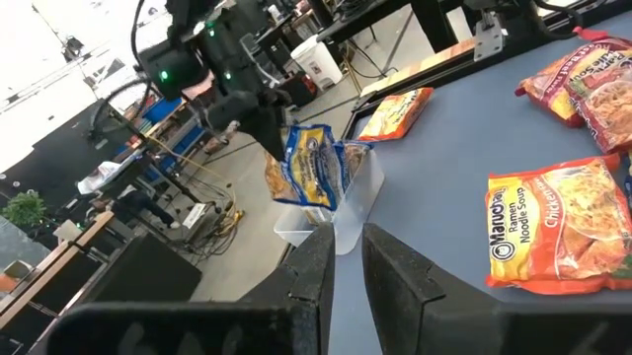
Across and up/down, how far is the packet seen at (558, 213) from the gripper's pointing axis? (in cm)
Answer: Move the gripper 20 centimeters to the right and 7 centimeters down.
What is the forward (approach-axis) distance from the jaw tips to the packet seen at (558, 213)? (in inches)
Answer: Approximately 6 inches.
